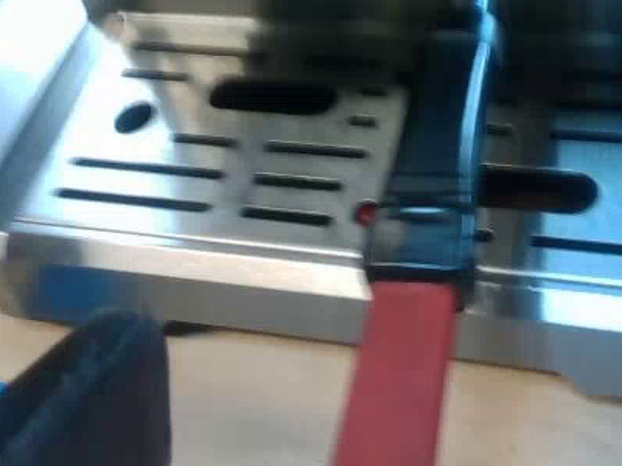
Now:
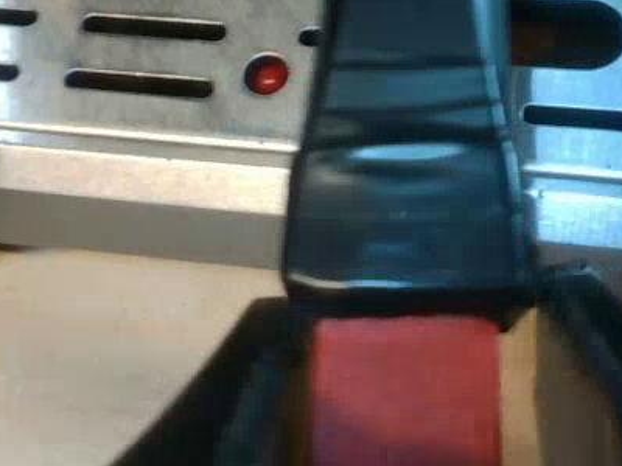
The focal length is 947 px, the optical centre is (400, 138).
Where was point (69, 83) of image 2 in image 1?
[241, 214]
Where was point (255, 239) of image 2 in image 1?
[355, 320]
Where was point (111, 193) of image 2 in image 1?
[264, 282]
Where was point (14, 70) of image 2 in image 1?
[207, 206]
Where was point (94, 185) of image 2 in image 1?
[254, 277]
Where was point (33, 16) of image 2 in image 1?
[222, 173]
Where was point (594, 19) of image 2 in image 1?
[580, 185]
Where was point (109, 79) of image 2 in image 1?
[268, 213]
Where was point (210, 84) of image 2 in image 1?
[331, 217]
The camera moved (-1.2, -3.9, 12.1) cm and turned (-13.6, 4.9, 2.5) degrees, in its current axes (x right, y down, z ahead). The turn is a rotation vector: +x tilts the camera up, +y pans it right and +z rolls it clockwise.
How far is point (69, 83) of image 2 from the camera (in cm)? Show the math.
Match in image 1: (241, 214)
Lens distortion: small
Corrected for the turn = (241, 214) rotated by (13.6, -4.9, -2.5) degrees = (153, -4)
Disparity in y = -4 − 83 = -87 px
Pixels from centre = -4 − 138 = -142 px
Depth = (focal length × move down − pixels from centre × move ahead) ÷ disparity = (947 × (-3.9) − (-142) × 12.1) ÷ (-87) = (-3693.3 − (-1718.2)) ÷ (-87) = -1975.1 ÷ (-87) = 22.7 cm
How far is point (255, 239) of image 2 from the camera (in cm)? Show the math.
Match in image 1: (355, 320)
Lens distortion: small
Corrected for the turn = (355, 320) rotated by (13.6, -4.9, -2.5) degrees = (277, 97)
Disparity in y = 97 − 239 = -142 px
Pixels from centre = 97 − 138 = -41 px
Depth = (focal length × move down − pixels from centre × move ahead) ÷ disparity = (947 × (-3.9) − (-41) × 12.1) ÷ (-142) = (-3693.3 − (-496.1)) ÷ (-142) = -3197.2 ÷ (-142) = 22.5 cm
